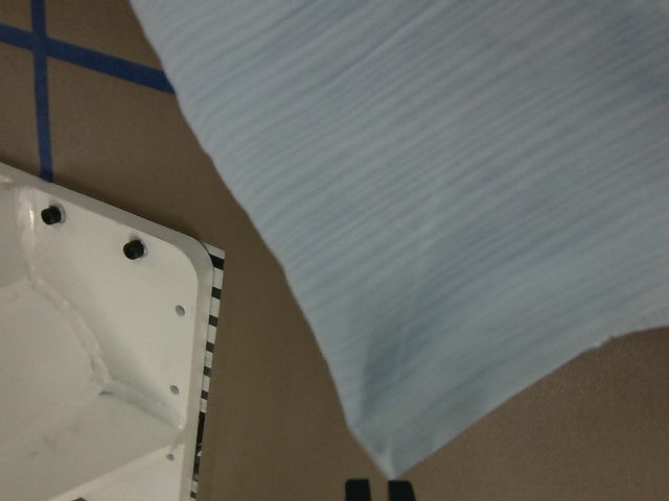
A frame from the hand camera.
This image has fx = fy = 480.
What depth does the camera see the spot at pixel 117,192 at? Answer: 11.2 inches
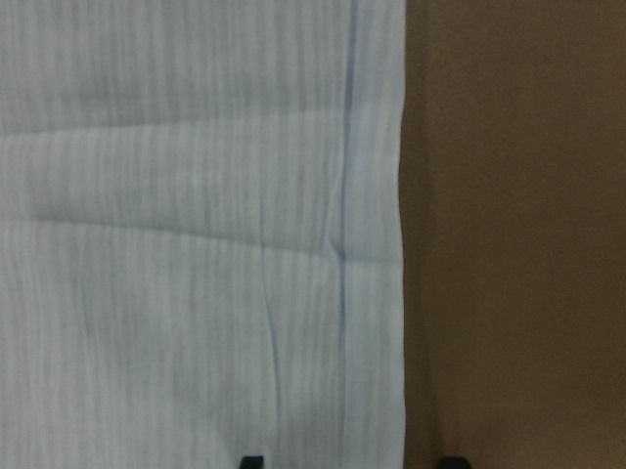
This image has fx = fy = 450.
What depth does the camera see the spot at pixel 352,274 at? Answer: 5.5 inches
